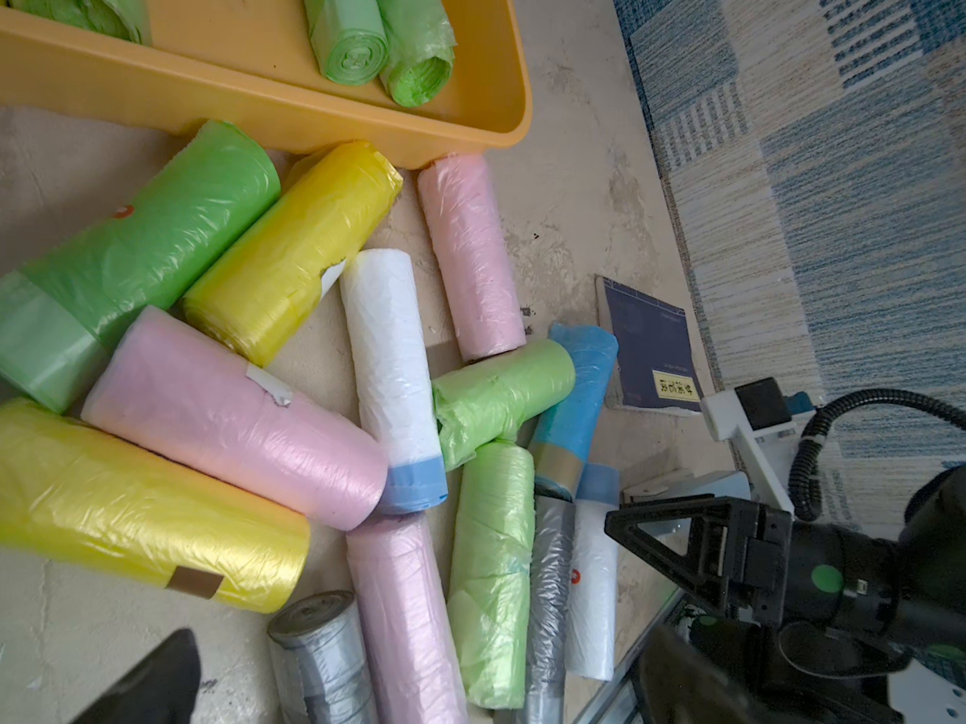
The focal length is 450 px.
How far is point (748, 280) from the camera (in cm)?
60.7
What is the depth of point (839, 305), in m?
0.54
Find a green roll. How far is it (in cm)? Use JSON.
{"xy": [45, 325], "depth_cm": 16.5}
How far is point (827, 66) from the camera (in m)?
0.51
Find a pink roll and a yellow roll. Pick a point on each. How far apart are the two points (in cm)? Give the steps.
Pink roll: pixel (179, 394), depth ≈ 18.0 cm
Yellow roll: pixel (50, 489), depth ≈ 15.6 cm
Difference across the image ≈ 4.4 cm
Depth difference = 18.0 - 15.6 = 2.4 cm
Distance = √(difference across the image² + depth difference²) = √(4.4² + 2.4²) = 5.0 cm
